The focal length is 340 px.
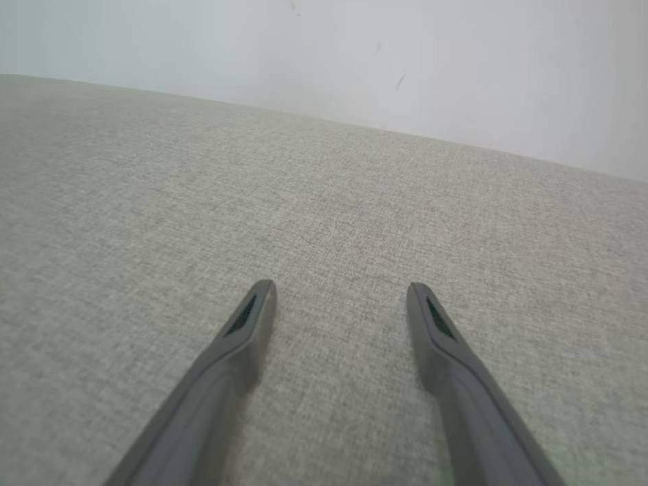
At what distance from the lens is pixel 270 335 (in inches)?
3.90

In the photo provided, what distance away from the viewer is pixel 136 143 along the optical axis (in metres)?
0.194

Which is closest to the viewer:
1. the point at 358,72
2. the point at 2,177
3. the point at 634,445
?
the point at 634,445

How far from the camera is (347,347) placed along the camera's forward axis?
0.316 feet

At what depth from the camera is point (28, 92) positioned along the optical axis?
0.274 m

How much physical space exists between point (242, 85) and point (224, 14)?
0.302 feet

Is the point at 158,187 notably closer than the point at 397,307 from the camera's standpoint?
No

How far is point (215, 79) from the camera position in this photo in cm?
51.6

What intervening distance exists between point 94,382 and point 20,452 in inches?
0.75

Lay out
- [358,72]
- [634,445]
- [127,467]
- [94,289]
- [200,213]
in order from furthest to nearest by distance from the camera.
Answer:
1. [358,72]
2. [200,213]
3. [94,289]
4. [634,445]
5. [127,467]

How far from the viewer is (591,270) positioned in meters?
0.123

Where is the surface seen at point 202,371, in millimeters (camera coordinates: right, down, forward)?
(-26, 28, 73)

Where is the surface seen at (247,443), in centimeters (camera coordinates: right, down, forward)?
(-1.8, 4.6, 7.7)

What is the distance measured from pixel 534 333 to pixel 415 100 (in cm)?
39.3

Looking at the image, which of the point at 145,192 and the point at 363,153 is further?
the point at 363,153

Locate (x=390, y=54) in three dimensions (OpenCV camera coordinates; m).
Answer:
(0.081, -0.231, 0.405)

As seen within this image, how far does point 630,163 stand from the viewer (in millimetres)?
374

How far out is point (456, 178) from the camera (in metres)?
0.178

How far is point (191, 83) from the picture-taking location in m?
0.537

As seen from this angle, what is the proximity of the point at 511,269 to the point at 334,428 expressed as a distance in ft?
0.288

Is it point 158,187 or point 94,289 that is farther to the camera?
point 158,187

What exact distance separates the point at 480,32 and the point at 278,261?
385 mm

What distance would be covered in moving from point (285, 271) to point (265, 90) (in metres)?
0.450
